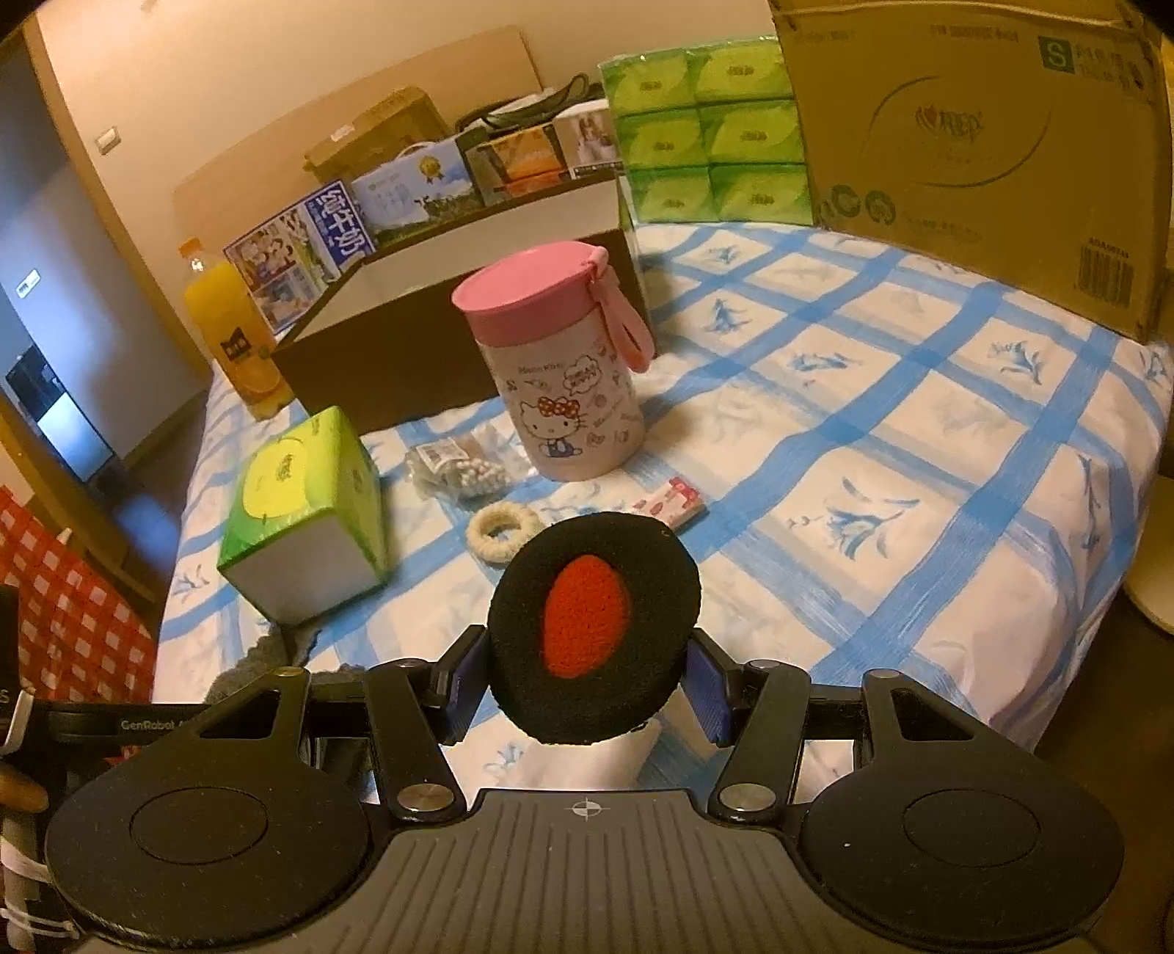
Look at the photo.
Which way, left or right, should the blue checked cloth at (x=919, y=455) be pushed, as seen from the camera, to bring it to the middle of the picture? left
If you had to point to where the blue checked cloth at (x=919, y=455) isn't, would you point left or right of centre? left
